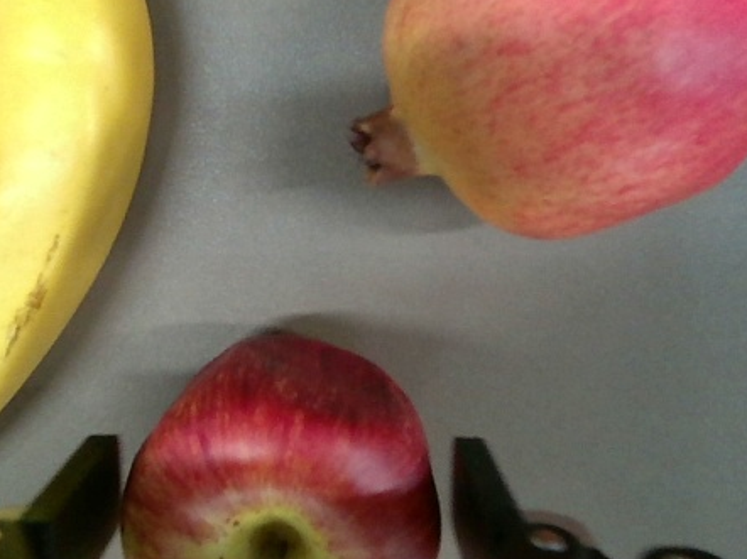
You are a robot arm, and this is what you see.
<question>Seen from behind a backlit sign showing this photo, does the banana appear to the right or left of the apple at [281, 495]?</question>
<answer>right</answer>
<question>If the image were flipped top to bottom before planning, on which side, right or left, would the banana appear?</question>
<answer>left</answer>
<question>After mirroring the image top-to-bottom, which would appear higher, the apple or the banana?</question>
<answer>the apple</answer>
